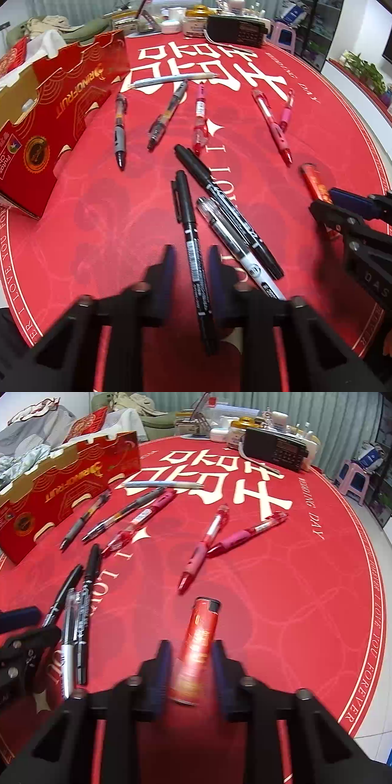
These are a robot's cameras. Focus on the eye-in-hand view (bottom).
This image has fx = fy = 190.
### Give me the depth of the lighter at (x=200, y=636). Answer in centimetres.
12.3 cm.

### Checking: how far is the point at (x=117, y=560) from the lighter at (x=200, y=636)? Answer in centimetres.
11.1 cm.

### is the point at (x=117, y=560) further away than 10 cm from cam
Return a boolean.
True

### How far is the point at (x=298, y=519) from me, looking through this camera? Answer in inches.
8.8 in.

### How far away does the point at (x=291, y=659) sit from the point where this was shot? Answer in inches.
4.8 in.

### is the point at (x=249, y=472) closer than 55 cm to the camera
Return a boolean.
True

